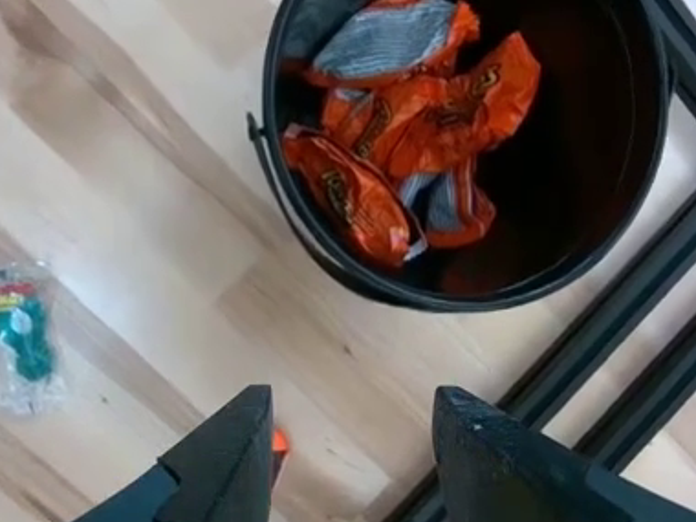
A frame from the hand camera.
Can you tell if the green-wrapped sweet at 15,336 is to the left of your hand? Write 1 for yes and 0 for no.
1
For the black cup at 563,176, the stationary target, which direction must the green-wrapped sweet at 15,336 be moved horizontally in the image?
right
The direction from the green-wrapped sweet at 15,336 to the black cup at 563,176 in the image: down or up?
up
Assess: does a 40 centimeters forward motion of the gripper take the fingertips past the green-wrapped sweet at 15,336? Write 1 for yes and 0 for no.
1
